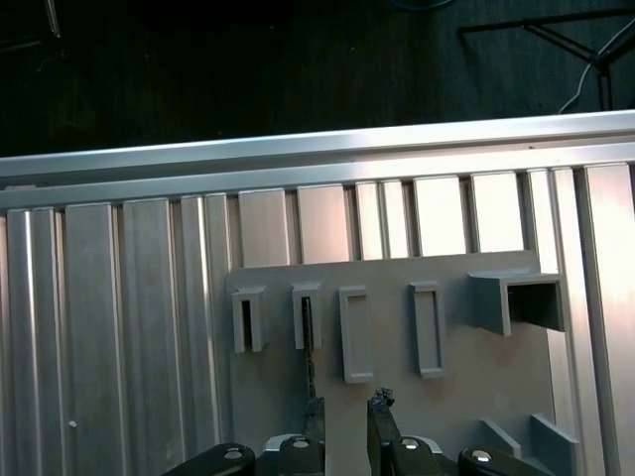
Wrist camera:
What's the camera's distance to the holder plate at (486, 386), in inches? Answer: Maybe 10.0 in.
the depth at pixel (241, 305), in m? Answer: That's 0.236 m.
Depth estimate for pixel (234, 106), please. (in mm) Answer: Its depth is about 1039 mm.
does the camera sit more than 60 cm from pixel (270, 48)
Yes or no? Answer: yes
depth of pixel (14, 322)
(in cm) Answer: 25.9 cm, roughly.
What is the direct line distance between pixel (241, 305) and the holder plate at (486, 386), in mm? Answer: Approximately 167 mm.
